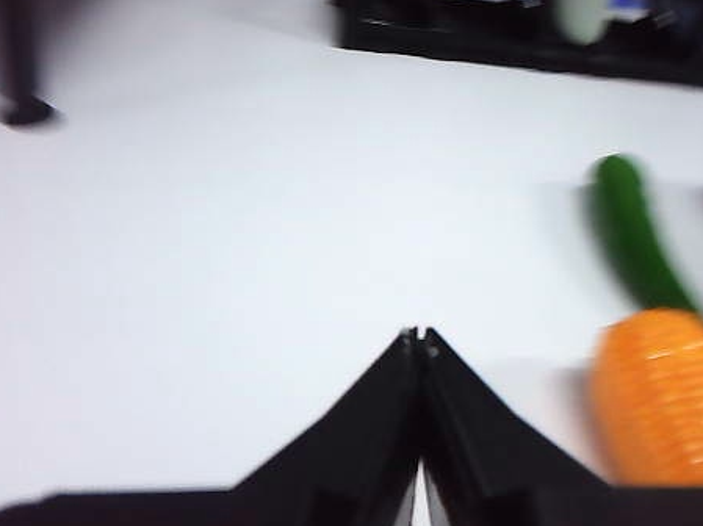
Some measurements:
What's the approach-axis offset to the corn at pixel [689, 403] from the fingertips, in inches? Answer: 3.2 in
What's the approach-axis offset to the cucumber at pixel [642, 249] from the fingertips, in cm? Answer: 21.0 cm
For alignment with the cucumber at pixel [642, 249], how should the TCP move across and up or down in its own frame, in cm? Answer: 11.1 cm right / 7.1 cm down
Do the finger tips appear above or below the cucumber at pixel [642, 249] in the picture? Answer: below
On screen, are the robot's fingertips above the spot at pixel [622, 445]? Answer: yes
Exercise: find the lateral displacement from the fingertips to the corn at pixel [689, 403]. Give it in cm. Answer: 8.8 cm right
